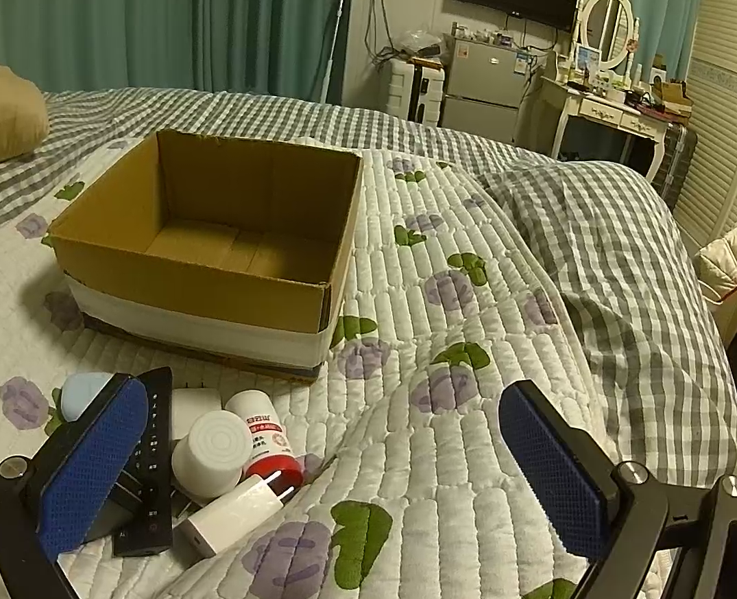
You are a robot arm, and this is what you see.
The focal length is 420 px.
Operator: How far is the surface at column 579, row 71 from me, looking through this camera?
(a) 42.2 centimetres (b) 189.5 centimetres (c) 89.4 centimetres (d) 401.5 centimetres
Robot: b
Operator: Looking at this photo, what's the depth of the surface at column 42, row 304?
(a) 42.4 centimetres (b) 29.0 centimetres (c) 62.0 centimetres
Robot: b
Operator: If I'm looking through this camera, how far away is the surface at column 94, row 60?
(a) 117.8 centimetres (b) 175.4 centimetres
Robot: a
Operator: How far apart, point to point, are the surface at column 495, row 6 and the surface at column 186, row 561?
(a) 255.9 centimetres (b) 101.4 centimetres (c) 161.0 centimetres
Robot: a
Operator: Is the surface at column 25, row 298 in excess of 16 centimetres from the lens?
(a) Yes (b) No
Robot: a
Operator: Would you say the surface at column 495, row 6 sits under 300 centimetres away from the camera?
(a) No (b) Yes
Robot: b
